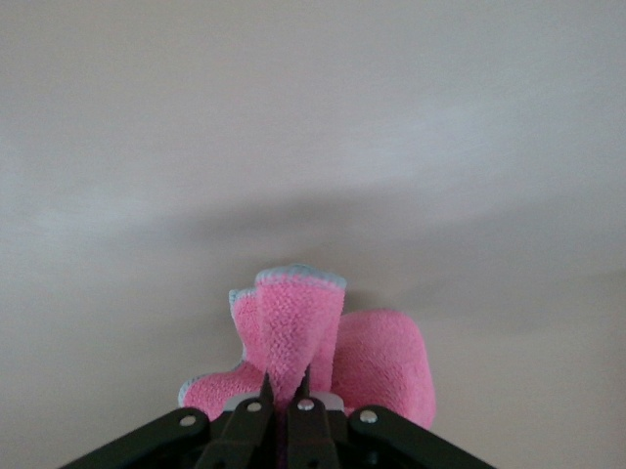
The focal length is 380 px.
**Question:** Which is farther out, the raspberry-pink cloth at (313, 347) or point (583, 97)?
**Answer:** point (583, 97)

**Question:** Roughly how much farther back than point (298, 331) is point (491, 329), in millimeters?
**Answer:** approx. 199 mm

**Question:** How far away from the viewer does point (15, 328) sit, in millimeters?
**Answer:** approx. 401 mm

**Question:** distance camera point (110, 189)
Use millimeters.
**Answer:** approx. 367 mm

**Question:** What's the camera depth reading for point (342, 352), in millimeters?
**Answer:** approx. 200 mm

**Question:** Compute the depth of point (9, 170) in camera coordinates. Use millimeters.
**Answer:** approx. 377 mm

